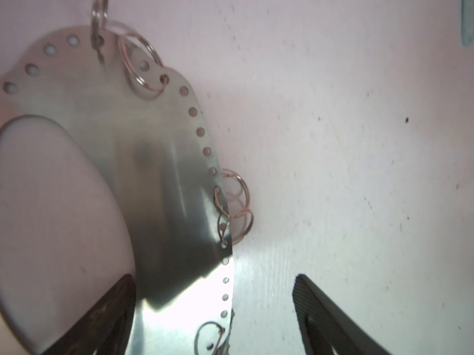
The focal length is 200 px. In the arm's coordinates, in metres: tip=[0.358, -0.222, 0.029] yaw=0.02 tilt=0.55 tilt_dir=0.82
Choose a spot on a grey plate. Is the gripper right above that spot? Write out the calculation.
Grey plate: pixel (134, 128)
Where the gripper would land: (199, 269)
Error right in the image ≈ -0.031 m
Error up in the image ≈ 0.071 m
Image right, in the arm's axes = (cos(yaw), sin(yaw)) = (cos(0.02), sin(0.02)) = (1.000, 0.020)
Image up, in the arm's axes = (-sin(yaw), cos(yaw)) = (-0.020, 1.000)
Move = error right × image right + error up × image up = -0.031 × (1.000, 0.020) + 0.071 × (-0.020, 1.000) = (-0.032, 0.070) m
Goal = tip + move = (0.358, -0.222) + (-0.032, 0.070) = (0.326, -0.152) m
Distance to move = √((-0.032)² + 0.070²) = 0.077 m
Lined up (within 0.02 m)? 0.077 ≥ 0.02, so no
